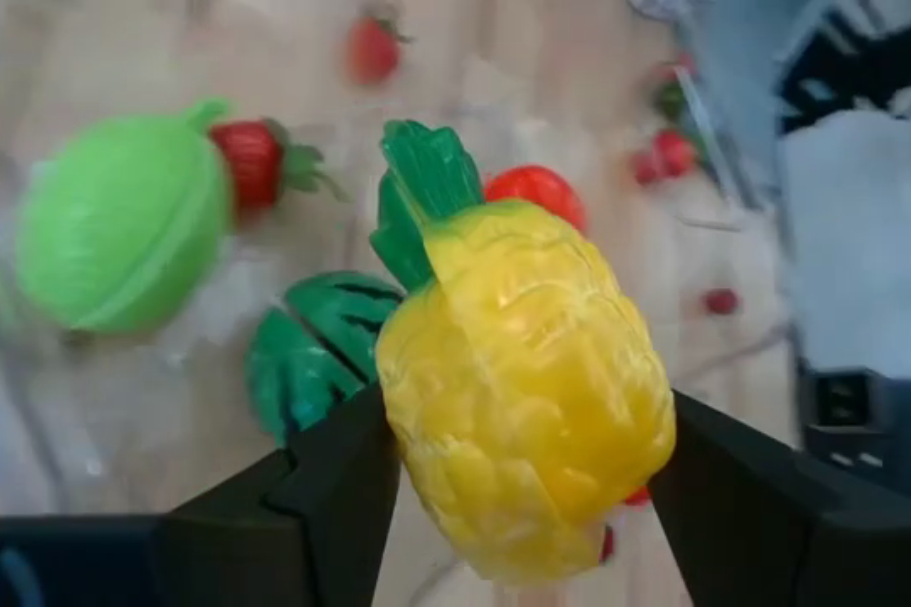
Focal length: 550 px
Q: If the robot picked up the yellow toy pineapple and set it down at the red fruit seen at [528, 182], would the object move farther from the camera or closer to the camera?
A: Farther
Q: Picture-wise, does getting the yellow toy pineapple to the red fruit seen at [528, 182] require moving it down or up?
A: Up
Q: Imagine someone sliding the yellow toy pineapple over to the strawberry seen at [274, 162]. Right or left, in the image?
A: Left
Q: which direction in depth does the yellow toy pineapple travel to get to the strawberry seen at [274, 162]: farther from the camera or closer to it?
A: Farther
